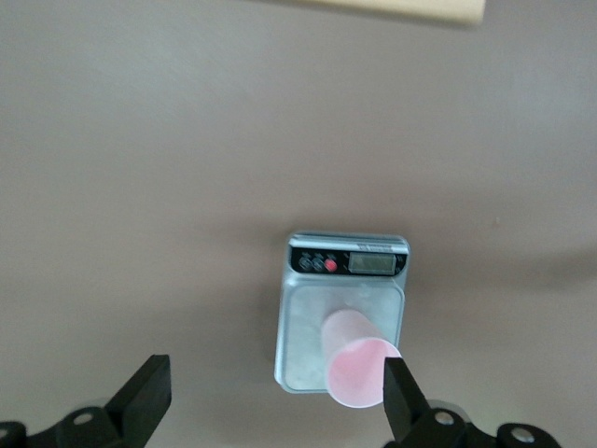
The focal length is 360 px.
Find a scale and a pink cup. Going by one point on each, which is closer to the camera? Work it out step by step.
Scale: at (334, 271), depth ≈ 40.3 cm
Pink cup: at (355, 389), depth ≈ 35.1 cm
Depths: 35.1 < 40.3
Closer: pink cup
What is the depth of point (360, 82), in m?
0.389
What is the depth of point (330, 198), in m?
0.418
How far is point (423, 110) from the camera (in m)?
0.405
